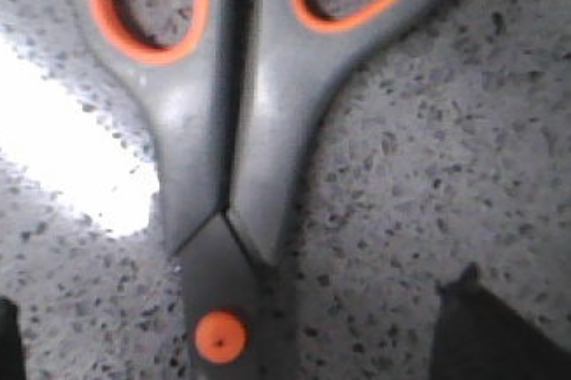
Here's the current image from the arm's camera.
Prompt: What's the distance between the gripper's fingertips and the scissors near x=235, y=102?
Response: I'd put it at 6.1cm.

